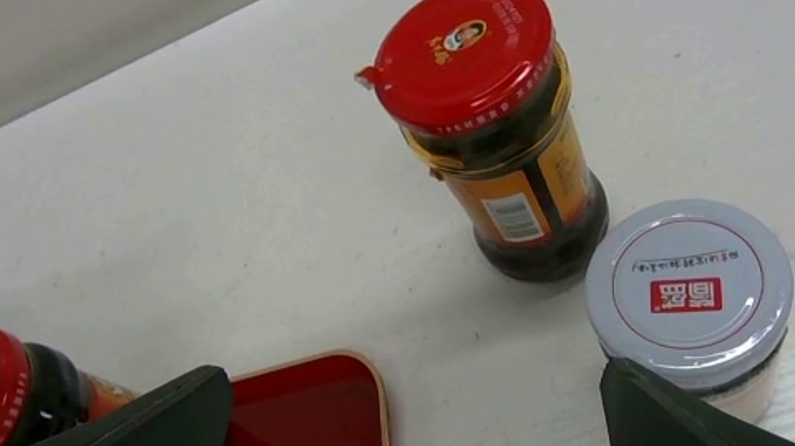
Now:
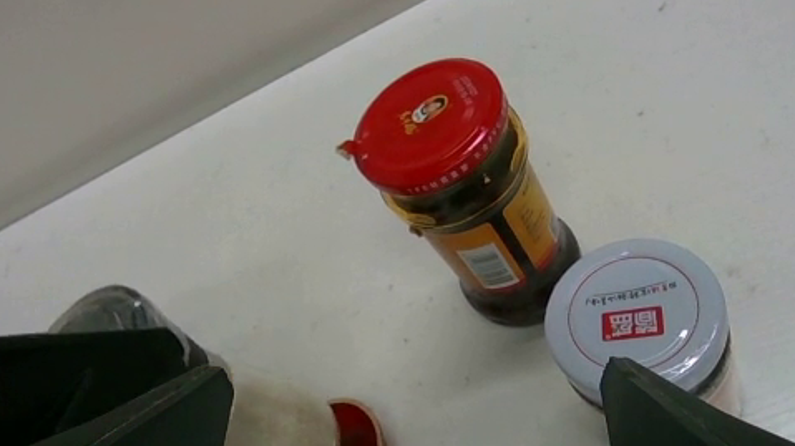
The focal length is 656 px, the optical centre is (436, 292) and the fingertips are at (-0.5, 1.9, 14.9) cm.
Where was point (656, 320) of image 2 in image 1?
[713, 294]
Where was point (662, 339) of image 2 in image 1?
[720, 315]
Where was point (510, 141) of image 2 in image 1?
[553, 80]
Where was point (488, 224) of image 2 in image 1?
[521, 172]
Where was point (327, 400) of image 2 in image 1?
[324, 351]
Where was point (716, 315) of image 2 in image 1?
[782, 292]
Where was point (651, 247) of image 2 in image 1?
[708, 210]
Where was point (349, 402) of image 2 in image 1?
[348, 353]
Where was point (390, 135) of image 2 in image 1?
[418, 63]
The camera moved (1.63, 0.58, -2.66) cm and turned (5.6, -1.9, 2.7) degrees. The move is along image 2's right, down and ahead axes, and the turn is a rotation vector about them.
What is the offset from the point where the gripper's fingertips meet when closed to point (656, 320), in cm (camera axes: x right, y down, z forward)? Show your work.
Same point in image 1: (713, 294)
Lens distortion: small
Corrected for the turn = (713, 294) rotated by (-5.6, 1.9, -2.7) degrees = (742, 345)
Shift in x = 742 - 656 = 86 px
Pixels from centre = 742 - 436 = 306 px
Depth = (focal length · move right - pixels from centre · move ahead) / shift = (656 · 1.63 - 306 · (-2.66)) / 86 = (1069.28 - (-813.96)) / 86 = 1883.24 / 86 = 21.9 cm
Right of the camera = (x - centre x) · depth / focal length = (656 - 436) · 21.9 / 656 = 7.3 cm
Down from the camera = (y - centre y) · depth / focal length = (320 - 292) · 21.9 / 656 = 0.9 cm
Offset = (right, down, depth) - fingertips = (7.3, 0.9, 21.9) - (-0.5, 1.9, 14.9) = (7.8, -1.0, 7.0) cm
Between the fingers? no
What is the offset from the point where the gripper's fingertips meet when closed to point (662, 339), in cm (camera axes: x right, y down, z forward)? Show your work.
Same point in image 1: (720, 315)
Lens distortion: small
Corrected for the turn = (720, 315) rotated by (-5.6, 1.9, -2.7) degrees = (751, 366)
Shift in x = 751 - 662 = 89 px
Pixels from centre = 751 - 436 = 315 px
Depth = (focal length · move right - pixels from centre · move ahead) / shift = (656 · 1.63 - 315 · (-2.66)) / 89 = (1069.28 - (-837.9)) / 89 = 1907.18 / 89 = 21.4 cm
Right of the camera = (x - centre x) · depth / focal length = (662 - 436) · 21.4 / 656 = 7.4 cm
Down from the camera = (y - centre y) · depth / focal length = (339 - 292) · 21.4 / 656 = 1.5 cm
Offset = (right, down, depth) - fingertips = (7.4, 1.5, 21.4) - (-0.5, 1.9, 14.9) = (7.9, -0.4, 6.5) cm
Between the fingers? no
